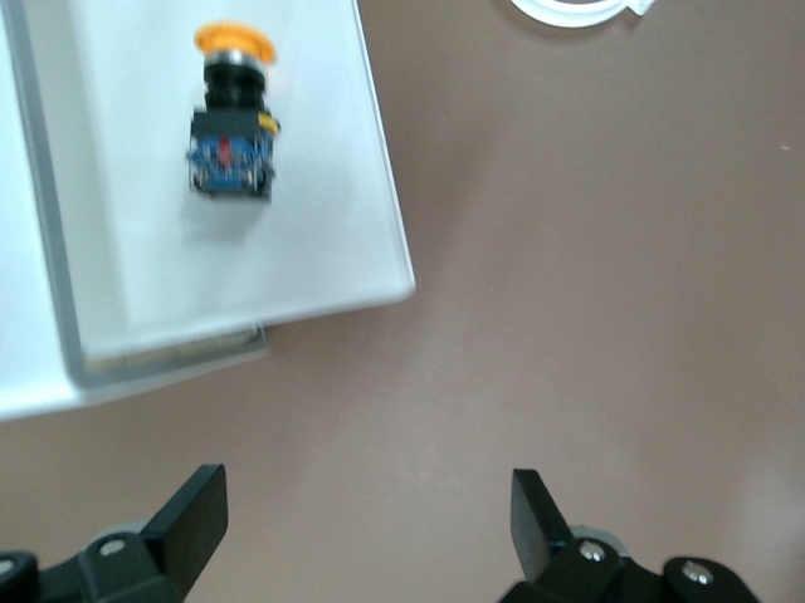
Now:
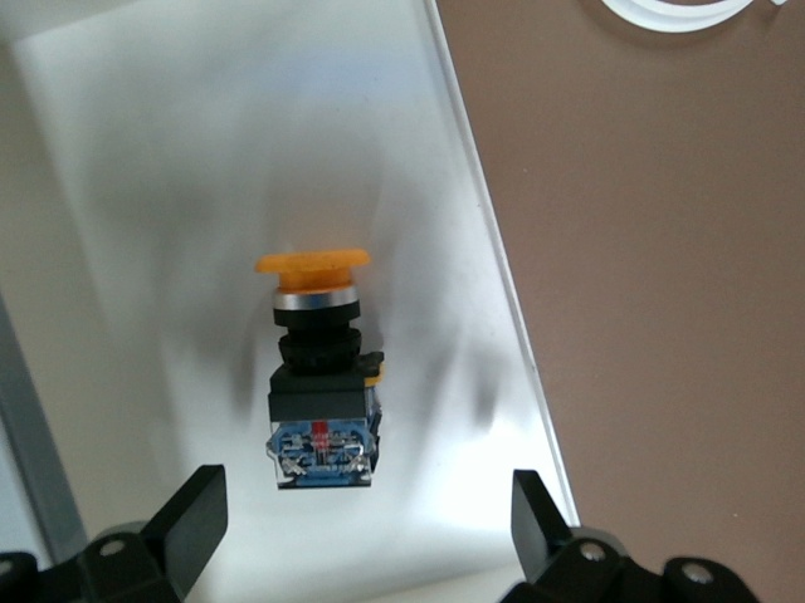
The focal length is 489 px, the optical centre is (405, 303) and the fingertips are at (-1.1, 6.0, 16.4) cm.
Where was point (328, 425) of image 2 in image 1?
[230, 144]
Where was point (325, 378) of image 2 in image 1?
[232, 110]
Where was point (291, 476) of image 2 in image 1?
[199, 180]
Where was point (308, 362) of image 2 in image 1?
[222, 97]
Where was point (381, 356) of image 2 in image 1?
[278, 125]
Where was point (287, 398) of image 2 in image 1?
[203, 116]
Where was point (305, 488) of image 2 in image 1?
[209, 195]
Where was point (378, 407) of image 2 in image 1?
[271, 157]
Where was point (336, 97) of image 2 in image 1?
out of view
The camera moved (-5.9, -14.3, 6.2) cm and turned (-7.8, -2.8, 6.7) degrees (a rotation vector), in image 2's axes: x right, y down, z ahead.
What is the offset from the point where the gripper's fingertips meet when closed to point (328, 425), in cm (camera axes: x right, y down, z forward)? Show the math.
In image 1: (230, 144)
Lens distortion: small
Without the rotation = (230, 144) rotated by (7.8, 2.8, -6.7) degrees = (226, 92)
Disparity in y = 92 - 425 = -333 px
Pixels from centre = 92 - 303 = -211 px
Depth = (focal length * move down - pixels from centre * move ahead) / disparity = (489 * (-14.3) - (-211) * 6.2) / (-333) = (-6992.7 - (-1308.2)) / (-333) = -5684.5 / (-333) = 17.1 cm
Right of the camera = (x - centre x) * depth / focal length = (328 - 405) * 17.1 / 489 = -2.7 cm
Down from the camera = (y - centre y) * depth / focal length = (425 - 303) * 17.1 / 489 = 4.3 cm
From the fingertips = (right, down, depth) - fingertips = (-2.7, 4.3, 17.1) - (-1.1, 6.0, 16.4) = (-1.6, -1.7, 0.7) cm
Between the fingers? maybe
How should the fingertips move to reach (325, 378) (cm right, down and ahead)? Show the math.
In image 1: (232, 110)
Lens distortion: small
Without the rotation = (232, 110) rotated by (7.8, 2.8, -6.7) degrees = (222, 54)
Disparity in y = 54 - 378 = -324 px
Pixels from centre = 54 - 303 = -249 px
Depth = (focal length * move down - pixels from centre * move ahead) / disparity = (489 * (-14.3) - (-249) * 6.2) / (-324) = (-6992.7 - (-1543.8)) / (-324) = -5448.9 / (-324) = 16.8 cm
Right of the camera = (x - centre x) * depth / focal length = (325 - 405) * 16.8 / 489 = -2.7 cm
Down from the camera = (y - centre y) * depth / focal length = (378 - 303) * 16.8 / 489 = 2.6 cm
From the fingertips = (right, down, depth) - fingertips = (-2.7, 2.6, 16.8) - (-1.1, 6.0, 16.4) = (-1.6, -3.4, 0.4) cm
Between the fingers? no
